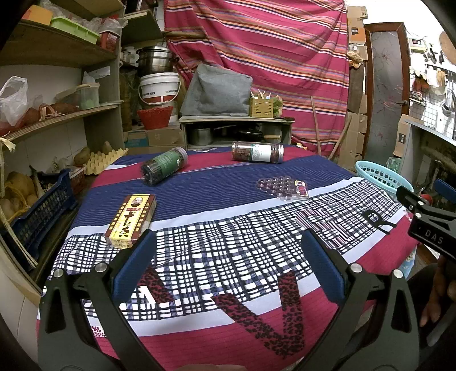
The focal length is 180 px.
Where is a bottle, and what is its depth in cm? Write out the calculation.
Position in the image: (242, 151)
Edges: (231, 151), (283, 153)
Size in pixels = sqrt((283 - 231)**2 + (153 - 151)**2) = 52 px
True size ~ 14.5 cm
Distance = focal length * true size / size in pixels = 180 * 14.5 / 52 = 50.2 cm
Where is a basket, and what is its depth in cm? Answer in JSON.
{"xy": [157, 118], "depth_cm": 89.5}
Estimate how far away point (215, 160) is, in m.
0.501
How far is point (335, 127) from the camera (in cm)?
161.2
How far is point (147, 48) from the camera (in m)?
0.850
